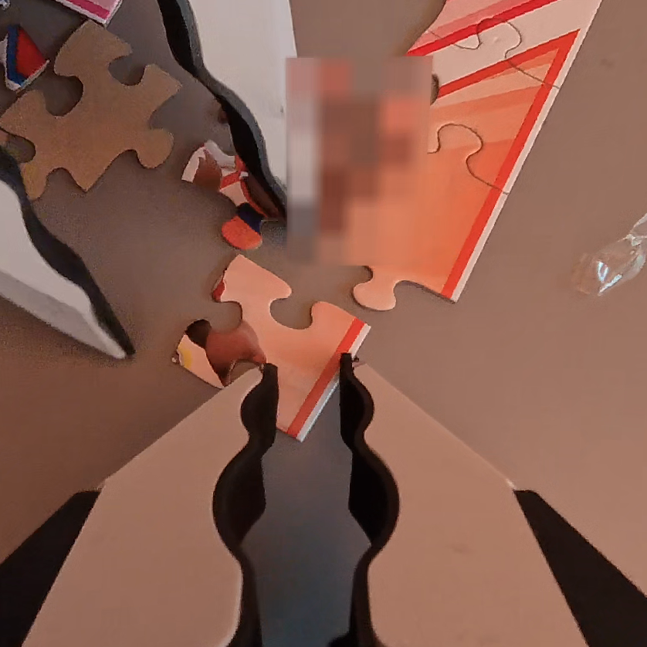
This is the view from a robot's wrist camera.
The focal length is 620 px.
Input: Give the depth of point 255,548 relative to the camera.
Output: 143 mm
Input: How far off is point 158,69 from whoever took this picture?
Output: 182 mm
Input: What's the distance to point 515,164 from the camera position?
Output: 173 mm
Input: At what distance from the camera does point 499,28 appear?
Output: 185 mm
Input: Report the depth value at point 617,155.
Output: 174 mm
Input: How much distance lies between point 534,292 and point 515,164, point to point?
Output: 35 mm
